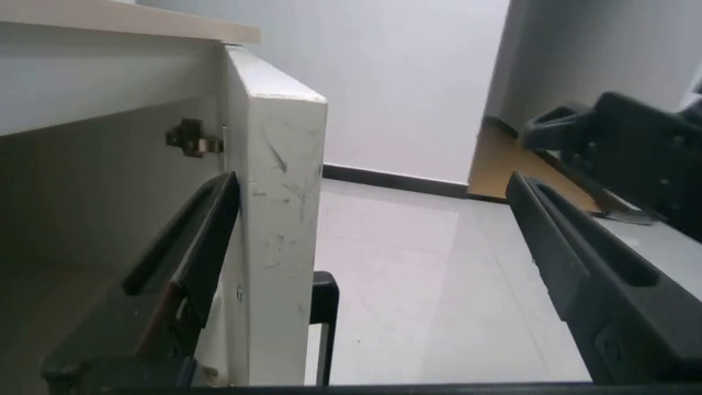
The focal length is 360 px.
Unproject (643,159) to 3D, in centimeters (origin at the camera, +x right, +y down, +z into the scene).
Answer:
(15.3, -2.2, 18.7)

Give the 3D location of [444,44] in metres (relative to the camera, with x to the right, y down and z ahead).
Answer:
(0.354, -0.597, 1.352)

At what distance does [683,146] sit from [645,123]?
2.0 cm

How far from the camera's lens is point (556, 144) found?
21.7 centimetres

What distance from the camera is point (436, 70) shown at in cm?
138.8

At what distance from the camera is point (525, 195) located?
0.11 metres

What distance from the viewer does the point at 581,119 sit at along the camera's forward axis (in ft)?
0.67

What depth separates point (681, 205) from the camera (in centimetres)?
17.9

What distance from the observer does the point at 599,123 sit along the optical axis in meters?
0.20

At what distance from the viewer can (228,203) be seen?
11.7 cm

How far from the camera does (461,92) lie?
141.8cm

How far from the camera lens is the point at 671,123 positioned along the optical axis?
176 mm

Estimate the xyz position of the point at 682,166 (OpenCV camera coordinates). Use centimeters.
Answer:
(16.5, -1.8, 17.7)
